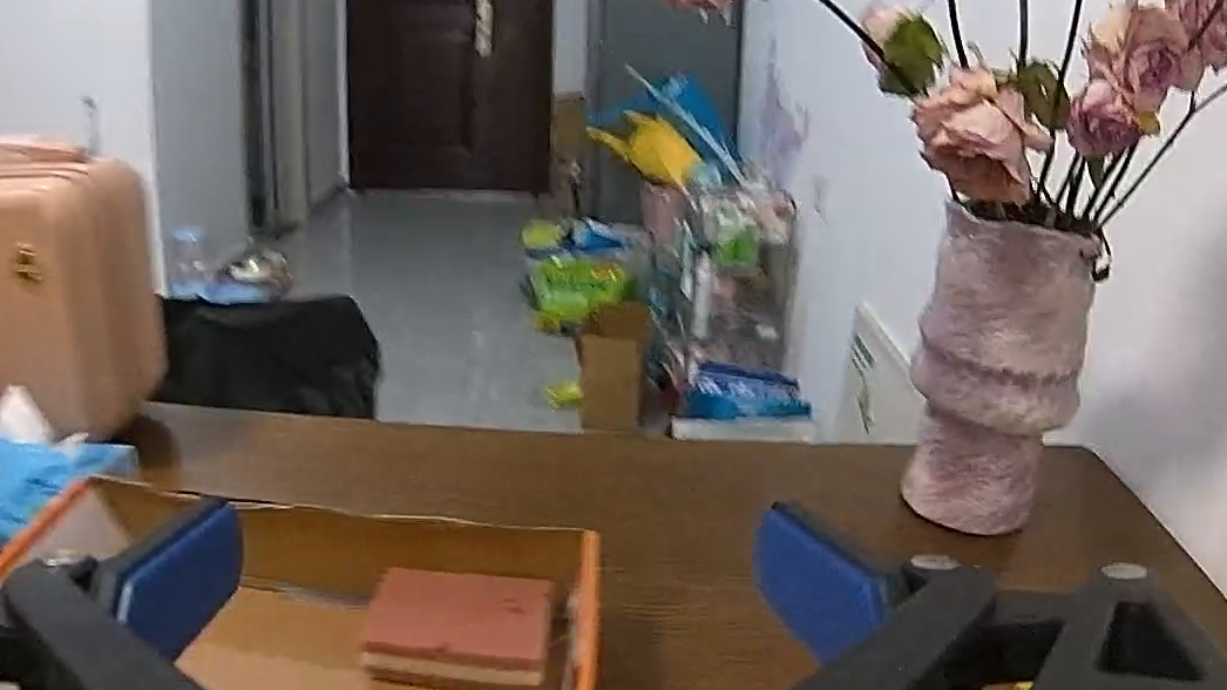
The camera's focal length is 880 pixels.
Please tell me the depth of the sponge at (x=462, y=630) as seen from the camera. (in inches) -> The camera is 17.9 in from the sponge at (x=462, y=630).
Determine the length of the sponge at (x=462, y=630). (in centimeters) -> I'd put the sponge at (x=462, y=630) at 10.4 cm.
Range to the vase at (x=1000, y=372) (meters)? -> I'd say 0.530 m.
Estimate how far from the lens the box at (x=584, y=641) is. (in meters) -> Roughly 0.400 m.
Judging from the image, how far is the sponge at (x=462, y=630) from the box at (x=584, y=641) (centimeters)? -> Close to 8.5 cm.
